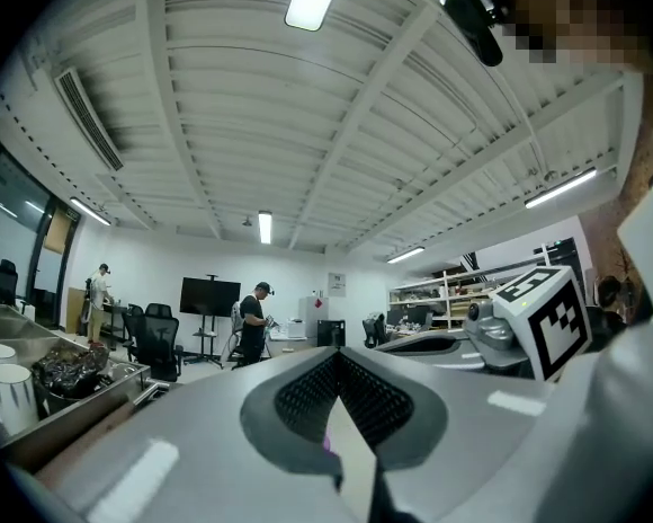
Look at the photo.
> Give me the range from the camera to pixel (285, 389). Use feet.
around 0.2 feet
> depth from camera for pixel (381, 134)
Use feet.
around 5.7 feet
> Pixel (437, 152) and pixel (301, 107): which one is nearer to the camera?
pixel (301, 107)
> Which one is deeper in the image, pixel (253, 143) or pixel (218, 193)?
pixel (218, 193)
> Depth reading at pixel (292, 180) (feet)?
around 8.2 feet
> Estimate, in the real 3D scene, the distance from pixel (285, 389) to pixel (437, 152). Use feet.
around 9.5 feet
